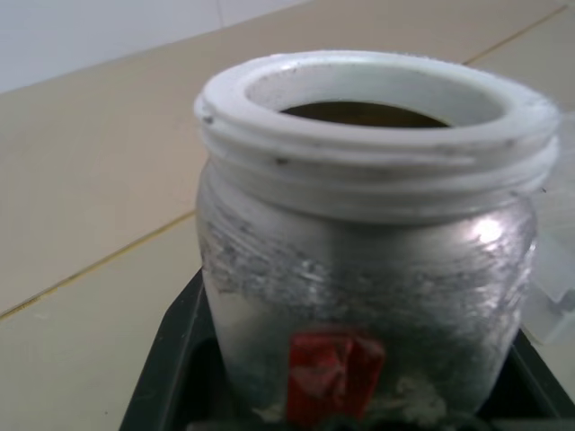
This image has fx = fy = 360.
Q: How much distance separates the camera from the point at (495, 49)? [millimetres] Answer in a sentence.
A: I'd say 374 millimeters.
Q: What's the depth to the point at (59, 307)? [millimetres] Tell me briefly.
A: Estimated at 179 millimeters.
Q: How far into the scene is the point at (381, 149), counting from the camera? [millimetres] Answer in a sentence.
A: I'd estimate 78 millimeters.
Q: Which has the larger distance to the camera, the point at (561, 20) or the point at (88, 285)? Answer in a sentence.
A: The more distant is the point at (561, 20).
